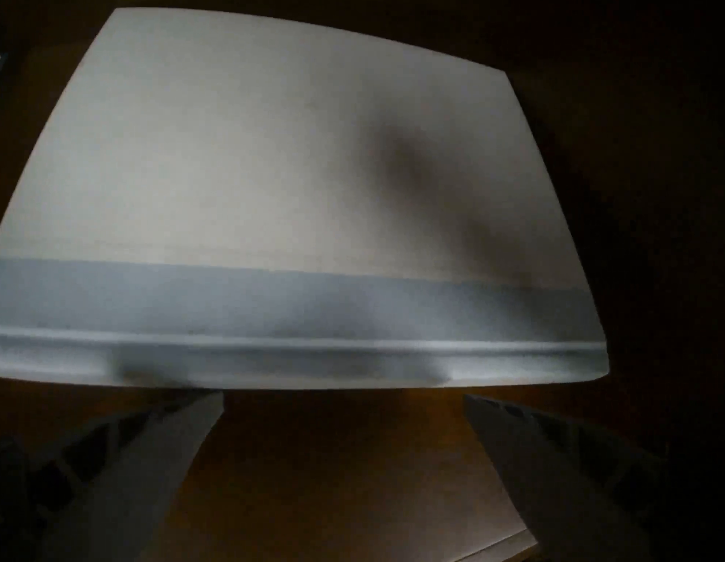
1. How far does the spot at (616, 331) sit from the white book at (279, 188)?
roughly 6.7 in
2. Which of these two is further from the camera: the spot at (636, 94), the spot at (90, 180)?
the spot at (636, 94)
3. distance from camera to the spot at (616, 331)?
roughly 6.5 in
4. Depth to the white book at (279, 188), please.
roughly 5.1 in
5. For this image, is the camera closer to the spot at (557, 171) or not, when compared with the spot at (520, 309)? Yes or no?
no
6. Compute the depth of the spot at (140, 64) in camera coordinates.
roughly 5.5 in
